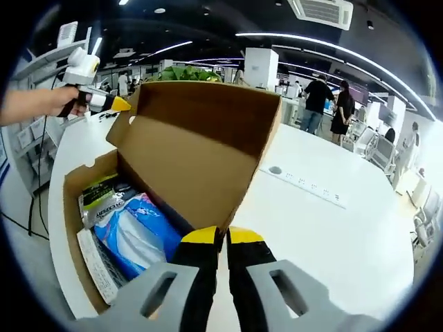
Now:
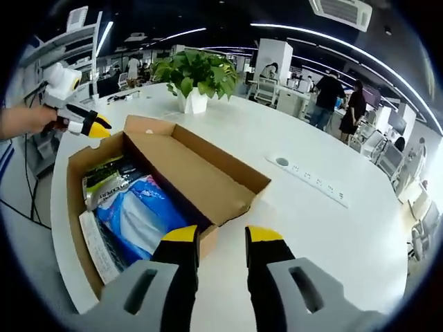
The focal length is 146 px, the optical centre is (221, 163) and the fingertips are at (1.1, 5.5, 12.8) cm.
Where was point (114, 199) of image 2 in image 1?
[110, 217]
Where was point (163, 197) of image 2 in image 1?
[158, 214]
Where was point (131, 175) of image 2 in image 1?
[126, 193]
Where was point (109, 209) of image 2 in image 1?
[106, 227]
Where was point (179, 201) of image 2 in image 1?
[174, 218]
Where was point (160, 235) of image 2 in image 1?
[159, 252]
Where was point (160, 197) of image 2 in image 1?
[156, 214]
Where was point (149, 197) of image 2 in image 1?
[145, 215]
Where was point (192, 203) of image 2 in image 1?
[186, 219]
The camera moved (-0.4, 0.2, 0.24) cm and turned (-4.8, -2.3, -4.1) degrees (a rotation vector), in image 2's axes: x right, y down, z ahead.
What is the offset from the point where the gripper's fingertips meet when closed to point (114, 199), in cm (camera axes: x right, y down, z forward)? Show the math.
Match in image 1: (110, 217)
Lens distortion: too large to triangulate
Depth ≈ 15.6 cm
Right of the camera ≈ -14.6 cm
Down from the camera ≈ 4.9 cm
Offset = (right, down, depth) − fingertips = (-14.6, 4.9, 15.6) − (1.1, 5.5, 12.8) = (-15.7, -0.6, 2.8) cm
Would closing now pinch that exact spot? no
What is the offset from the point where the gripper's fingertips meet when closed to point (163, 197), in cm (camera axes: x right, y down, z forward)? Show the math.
Match in image 1: (158, 214)
Lens distortion: too large to triangulate
Depth ≈ 17.2 cm
Right of the camera ≈ -7.4 cm
Down from the camera ≈ 4.3 cm
Offset = (right, down, depth) − fingertips = (-7.4, 4.3, 17.2) − (1.1, 5.5, 12.8) = (-8.5, -1.2, 4.4) cm
Would closing now pinch that exact spot? no
